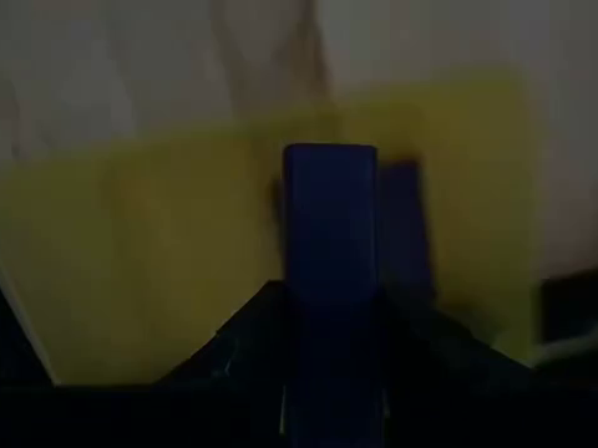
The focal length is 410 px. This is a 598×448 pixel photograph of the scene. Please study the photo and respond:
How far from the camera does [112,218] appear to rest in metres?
0.206

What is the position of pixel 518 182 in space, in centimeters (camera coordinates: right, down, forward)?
(11.0, -2.1, 20.2)

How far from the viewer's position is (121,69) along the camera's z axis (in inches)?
7.23

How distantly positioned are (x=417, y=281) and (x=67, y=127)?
18.5 centimetres

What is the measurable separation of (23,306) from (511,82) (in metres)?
0.278

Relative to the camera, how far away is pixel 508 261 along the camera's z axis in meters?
0.215

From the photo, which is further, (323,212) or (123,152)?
(123,152)

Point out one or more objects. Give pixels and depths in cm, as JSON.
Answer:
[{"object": "purple block", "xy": [330, 213], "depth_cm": 10.0}]

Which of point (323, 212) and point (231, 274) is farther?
point (231, 274)

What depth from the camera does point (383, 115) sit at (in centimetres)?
19.1

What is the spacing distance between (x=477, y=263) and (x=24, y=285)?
0.245 m

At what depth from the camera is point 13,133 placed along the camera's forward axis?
192 millimetres

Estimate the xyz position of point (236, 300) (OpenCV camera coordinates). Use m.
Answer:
(-0.034, 0.042, 0.221)

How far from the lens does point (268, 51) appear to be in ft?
0.597

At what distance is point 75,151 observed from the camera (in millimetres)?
195

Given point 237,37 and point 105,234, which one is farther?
point 105,234

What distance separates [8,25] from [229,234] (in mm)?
137

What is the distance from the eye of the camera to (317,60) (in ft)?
0.602
